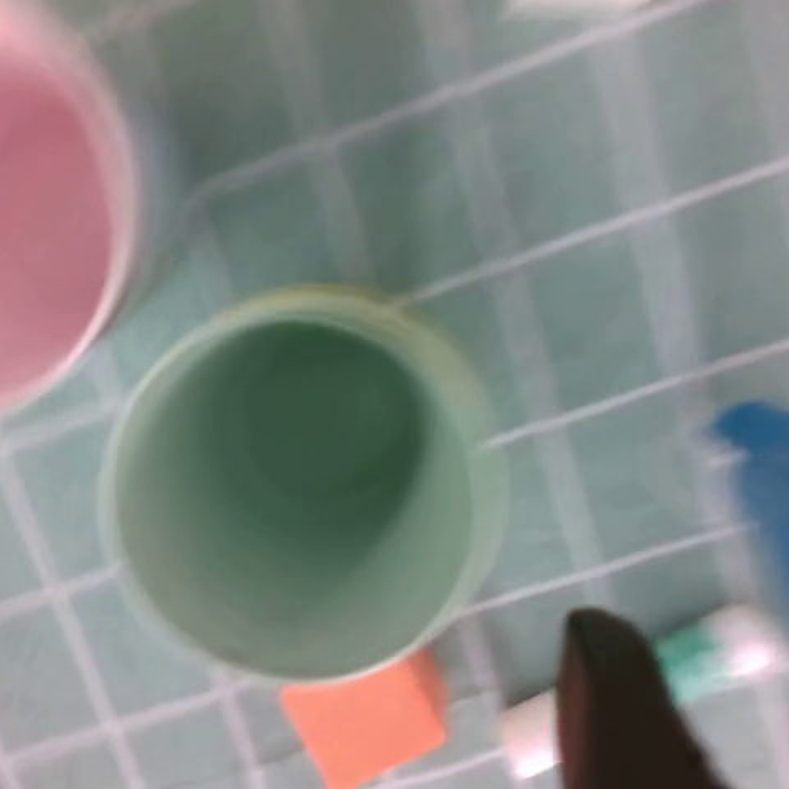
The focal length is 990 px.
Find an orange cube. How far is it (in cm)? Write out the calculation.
Pixel: (370, 723)
Edges: (304, 741), (444, 703)
Size in pixels = √((444 - 304)² + (741 - 703)²) = 145 px
Actual size ≈ 4.6 cm
Distance = focal length × actual size / size in pixels = 990 × 4.6 / 145 = 31.4 cm
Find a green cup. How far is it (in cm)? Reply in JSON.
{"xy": [304, 492], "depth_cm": 30.9}
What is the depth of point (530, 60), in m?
0.284
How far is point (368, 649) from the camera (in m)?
0.220
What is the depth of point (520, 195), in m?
0.296
